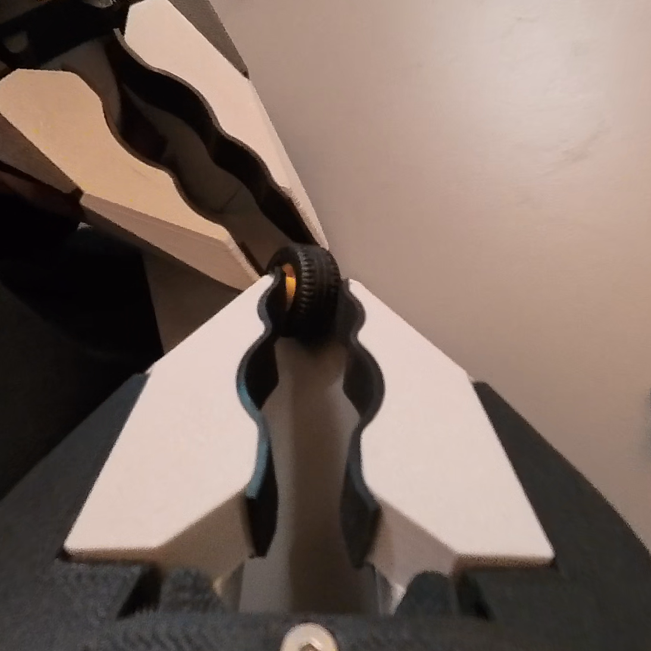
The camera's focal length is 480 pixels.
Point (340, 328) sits 5.1 in from the camera.
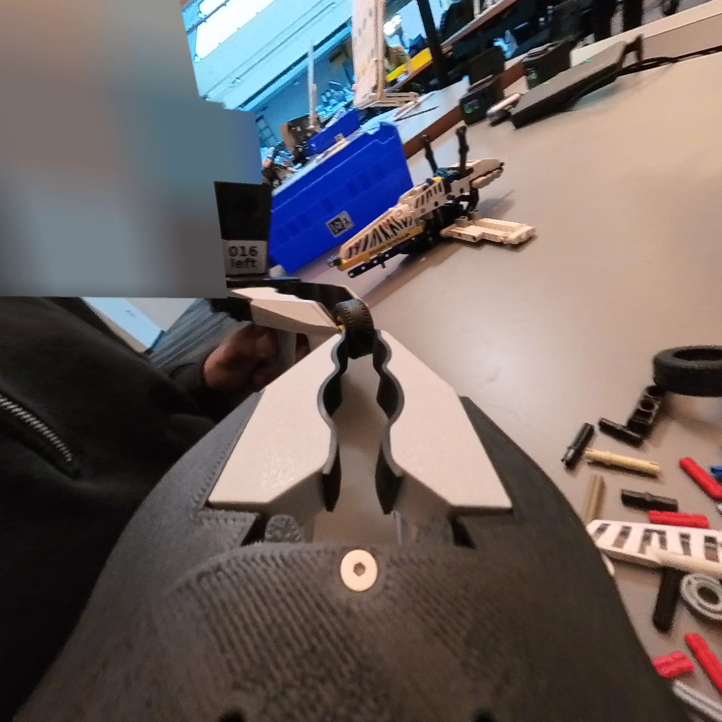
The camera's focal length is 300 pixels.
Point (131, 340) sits 142.5 in from the camera.
